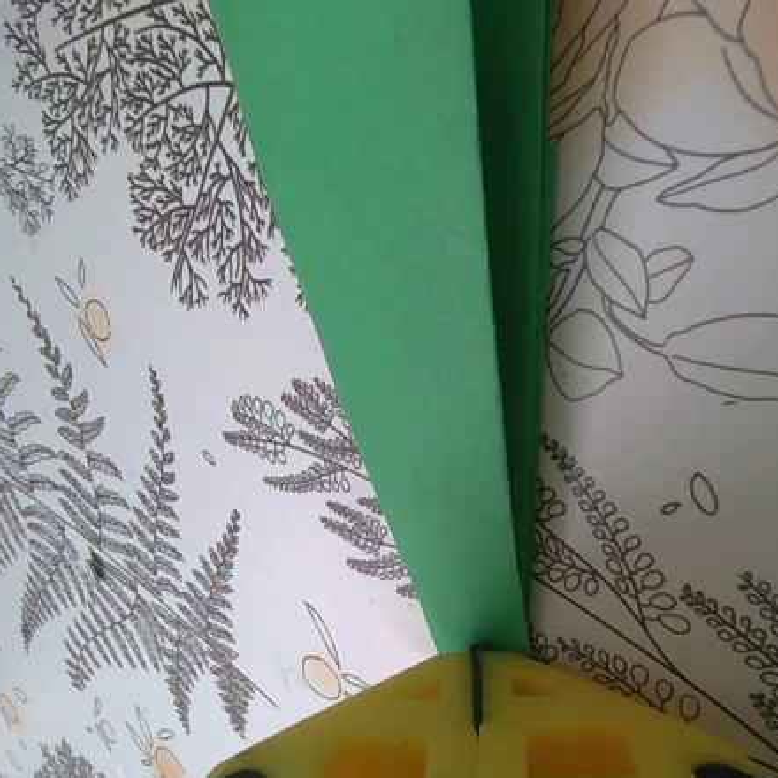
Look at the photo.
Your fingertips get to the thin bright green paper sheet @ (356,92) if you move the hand 1 centimetre left, 7 centimetres up and 2 centimetres forward.
